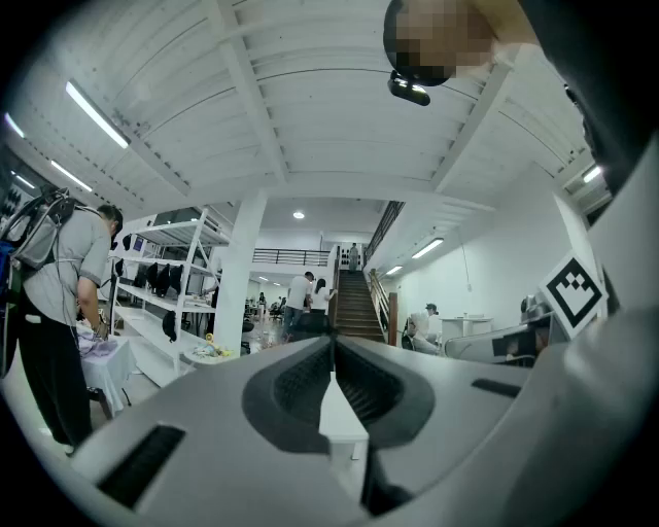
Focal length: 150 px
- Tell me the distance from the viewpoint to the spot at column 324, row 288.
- 3.26 m or so.
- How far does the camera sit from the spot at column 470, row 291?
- 2.27 m from the camera.
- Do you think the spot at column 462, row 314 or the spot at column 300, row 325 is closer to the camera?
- Should be the spot at column 300, row 325.
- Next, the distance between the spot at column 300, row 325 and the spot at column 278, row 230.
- ~7.13 m
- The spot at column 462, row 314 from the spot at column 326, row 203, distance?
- I get 6.01 m.
